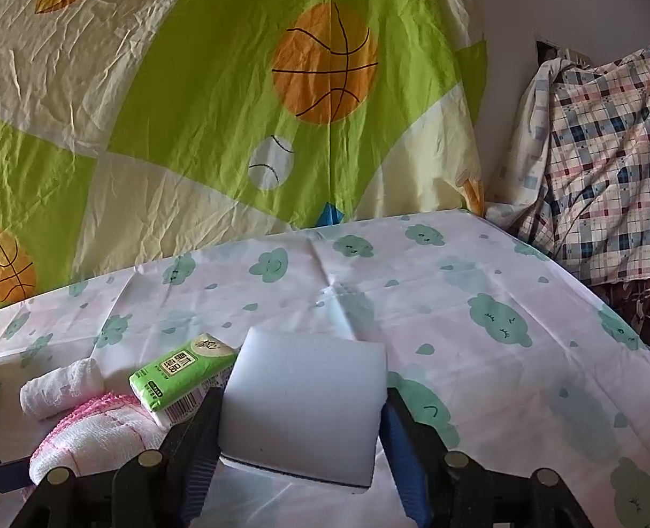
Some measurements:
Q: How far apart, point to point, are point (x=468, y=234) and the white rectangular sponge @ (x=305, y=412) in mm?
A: 348 mm
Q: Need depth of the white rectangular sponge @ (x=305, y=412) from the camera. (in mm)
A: 99 mm
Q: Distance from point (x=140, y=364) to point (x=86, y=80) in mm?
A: 342 mm
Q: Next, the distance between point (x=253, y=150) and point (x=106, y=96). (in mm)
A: 202 mm
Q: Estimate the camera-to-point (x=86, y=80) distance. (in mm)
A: 272 mm
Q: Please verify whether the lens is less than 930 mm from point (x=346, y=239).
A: yep
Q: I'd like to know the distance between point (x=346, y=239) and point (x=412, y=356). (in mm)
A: 208 mm
